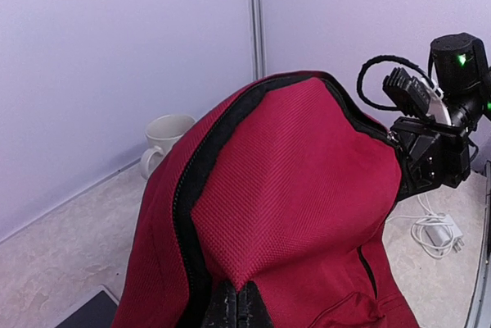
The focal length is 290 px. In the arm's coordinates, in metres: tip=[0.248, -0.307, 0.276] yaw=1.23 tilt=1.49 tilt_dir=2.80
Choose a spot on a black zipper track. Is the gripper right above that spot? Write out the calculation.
Black zipper track: pixel (191, 198)
Spot straight below the gripper: (236, 292)
Error right in the image ≈ -0.015 m
Error up in the image ≈ 0.023 m
Image right, in the arm's axes = (cos(yaw), sin(yaw)) = (cos(1.23), sin(1.23)) = (0.334, 0.942)
Image up, in the arm's axes = (-sin(yaw), cos(yaw)) = (-0.942, 0.334)
Move = error right · image right + error up · image up = -0.015 · (0.334, 0.942) + 0.023 · (-0.942, 0.334) = (-0.027, -0.006) m
Goal = tip + move = (0.248, -0.307) + (-0.027, -0.006) = (0.221, -0.313) m
Length of the move = √((-0.027)² + (-0.006)²) = 0.028 m
Lined up (within 0.02 m)? 0.028 ≥ 0.02, so no
